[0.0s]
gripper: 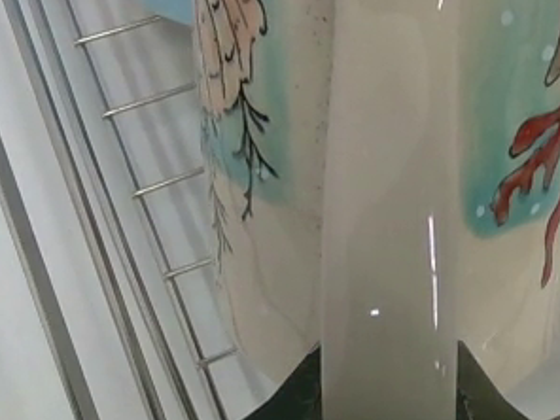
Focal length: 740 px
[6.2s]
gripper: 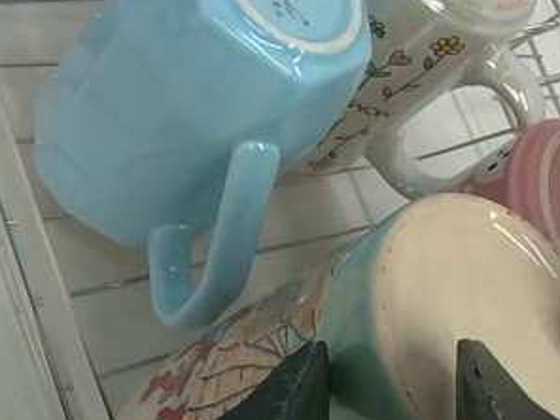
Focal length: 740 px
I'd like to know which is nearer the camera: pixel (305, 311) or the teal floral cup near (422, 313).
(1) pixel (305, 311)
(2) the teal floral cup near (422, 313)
(2)
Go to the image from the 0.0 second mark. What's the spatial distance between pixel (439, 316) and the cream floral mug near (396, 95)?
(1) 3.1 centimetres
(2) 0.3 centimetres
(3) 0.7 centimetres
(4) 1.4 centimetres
(1)
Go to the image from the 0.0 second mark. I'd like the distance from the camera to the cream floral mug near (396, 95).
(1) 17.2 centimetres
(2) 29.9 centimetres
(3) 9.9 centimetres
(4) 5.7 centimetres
(3)
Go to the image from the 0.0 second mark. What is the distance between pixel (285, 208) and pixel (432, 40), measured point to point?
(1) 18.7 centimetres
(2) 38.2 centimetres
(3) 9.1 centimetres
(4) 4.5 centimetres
(4)
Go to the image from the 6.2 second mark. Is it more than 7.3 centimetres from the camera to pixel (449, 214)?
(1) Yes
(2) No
(1)
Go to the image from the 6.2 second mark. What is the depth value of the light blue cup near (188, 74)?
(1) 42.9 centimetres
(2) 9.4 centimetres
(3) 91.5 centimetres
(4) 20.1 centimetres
(4)
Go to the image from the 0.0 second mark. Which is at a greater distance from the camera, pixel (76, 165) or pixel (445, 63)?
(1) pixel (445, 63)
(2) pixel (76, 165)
(2)
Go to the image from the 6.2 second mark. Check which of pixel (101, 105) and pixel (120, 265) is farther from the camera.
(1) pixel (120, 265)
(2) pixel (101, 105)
(1)
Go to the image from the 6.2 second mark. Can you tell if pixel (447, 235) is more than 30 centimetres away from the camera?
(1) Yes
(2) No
(2)
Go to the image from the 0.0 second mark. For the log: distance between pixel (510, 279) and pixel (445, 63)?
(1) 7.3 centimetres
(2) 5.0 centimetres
(2)
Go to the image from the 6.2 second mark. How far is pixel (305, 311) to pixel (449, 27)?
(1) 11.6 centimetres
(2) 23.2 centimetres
(1)
